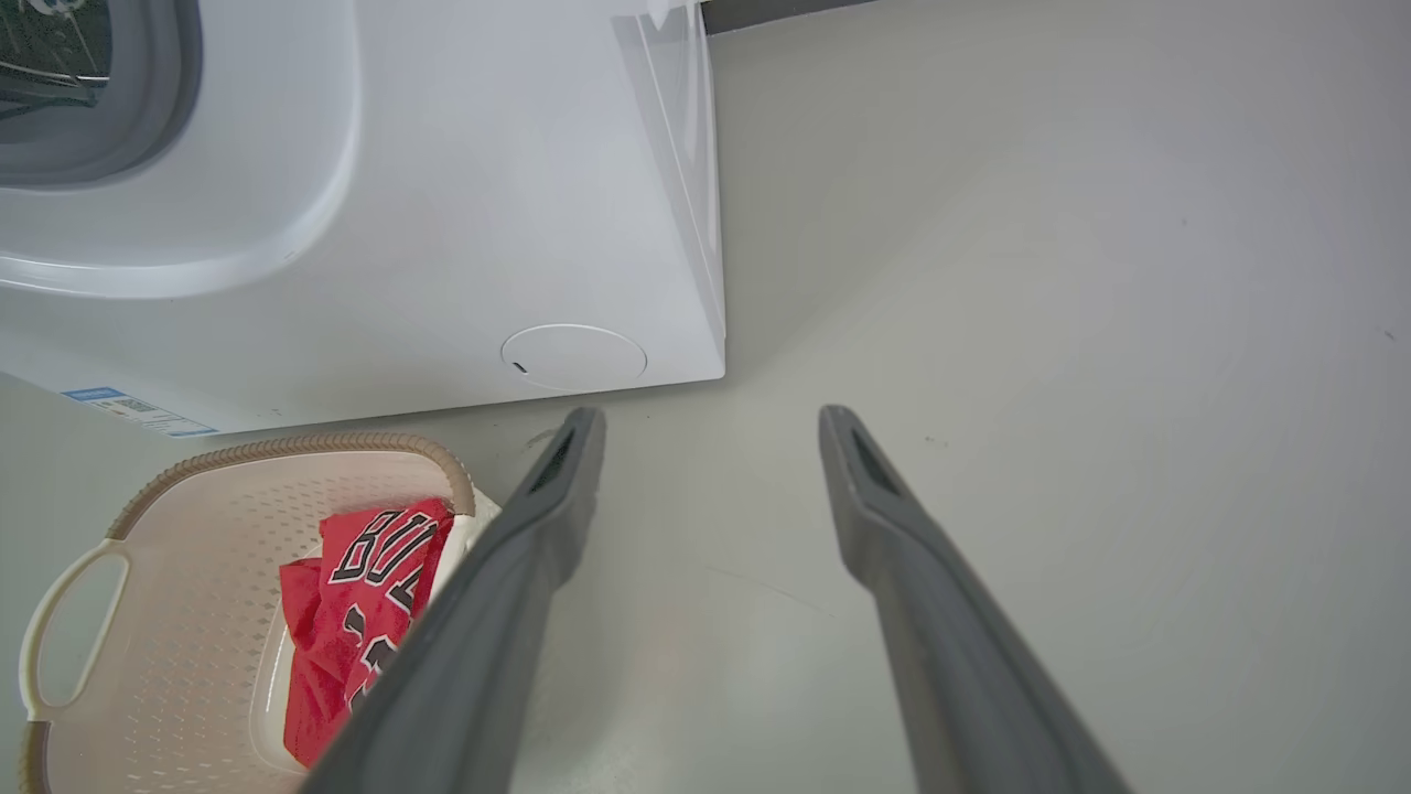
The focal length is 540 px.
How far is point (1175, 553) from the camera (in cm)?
36.6
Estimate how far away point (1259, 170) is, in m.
0.487
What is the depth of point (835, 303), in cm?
51.9
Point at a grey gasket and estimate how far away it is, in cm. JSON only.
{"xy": [167, 100], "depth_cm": 24.4}
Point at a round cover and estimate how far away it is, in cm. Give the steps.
Pixel: (574, 356)
Endpoints: (501, 358), (645, 358)
Apparent size = 645 - 501 = 144 px
Actual size ≈ 11.4 cm
Distance from the camera = focal length × actual size / apparent size = 540 × 11.4 / 144 = 42.8 cm
